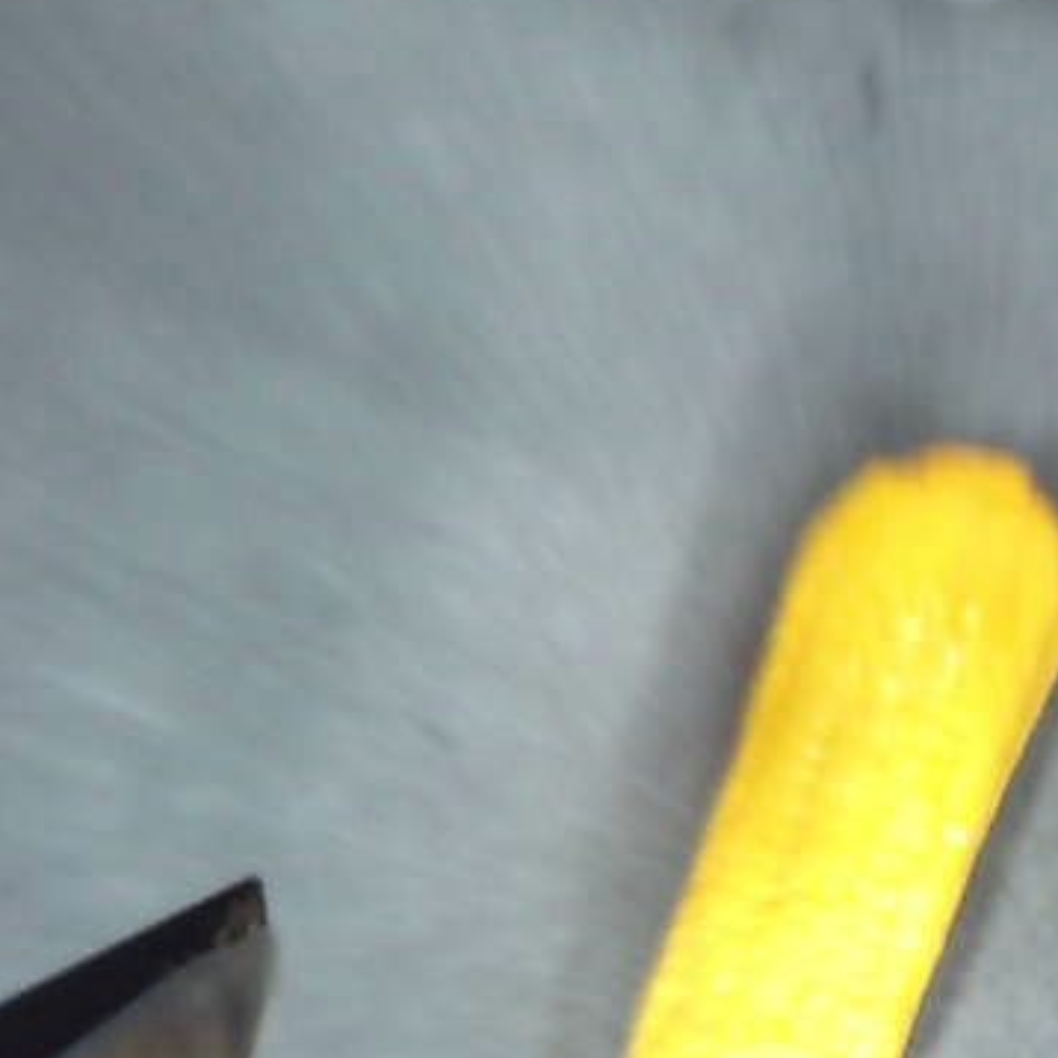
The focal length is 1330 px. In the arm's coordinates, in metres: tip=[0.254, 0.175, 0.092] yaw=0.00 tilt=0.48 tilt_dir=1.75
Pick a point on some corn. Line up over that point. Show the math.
Corn: pixel (852, 858)
Spot straight below the gripper: (762, 878)
Offset right in the picture ≈ 0.013 m
Offset up in the picture ≈ 0.004 m
Picture right, in the arm's axes = (cos(yaw), sin(yaw)) = (cos(0.00), sin(0.00)) = (1.000, 0.000)
Picture up, in the arm's axes = (-sin(yaw), cos(yaw)) = (0.000, 1.000)
Move = offset right × picture right + offset up × picture up = 0.013 × (1.000, 0.000) + 0.004 × (0.000, 1.000) = (0.013, 0.004) m
New position = tip + move = (0.254, 0.175) + (0.013, 0.004) = (0.267, 0.179) m
Length of the move = √(0.013² + 0.004²) = 0.014 m
Already lined up (within 0.02 m)? 0.014 < 0.02, so yes
